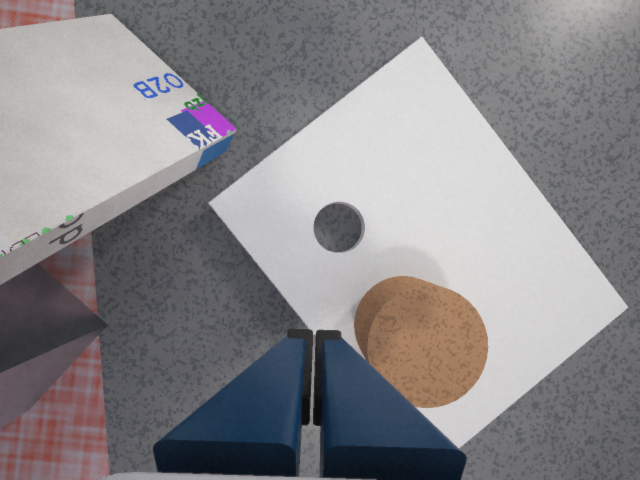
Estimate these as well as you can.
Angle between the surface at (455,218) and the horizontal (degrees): 0
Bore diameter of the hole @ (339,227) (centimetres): 2.5
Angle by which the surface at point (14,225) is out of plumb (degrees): 47
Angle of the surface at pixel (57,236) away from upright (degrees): 0
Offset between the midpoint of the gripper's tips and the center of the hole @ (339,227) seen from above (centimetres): 4.0
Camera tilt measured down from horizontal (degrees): 87
